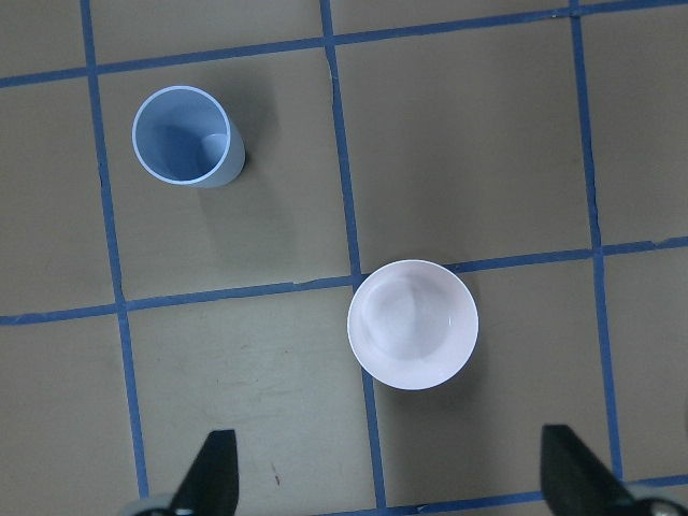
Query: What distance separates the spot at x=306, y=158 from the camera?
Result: That's 505 mm.
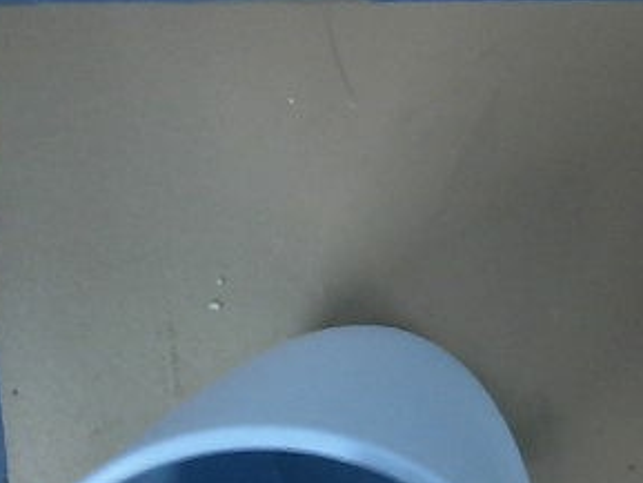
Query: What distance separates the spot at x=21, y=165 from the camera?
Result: That's 236 mm.
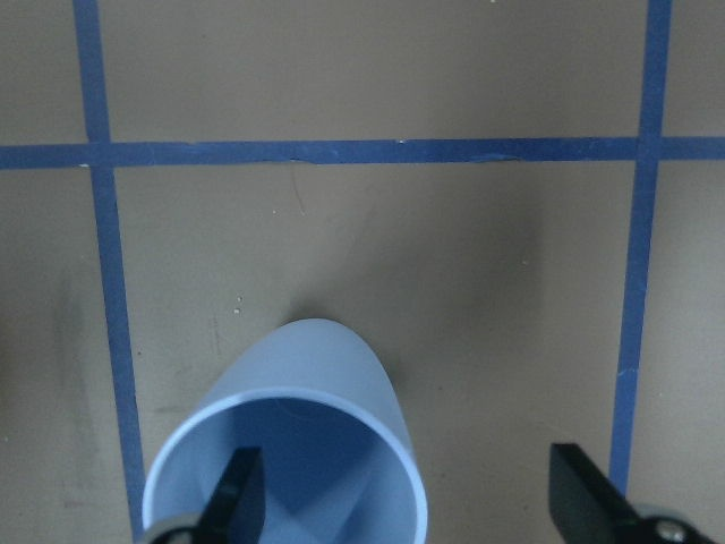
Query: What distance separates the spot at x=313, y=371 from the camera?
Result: That's 153 mm.
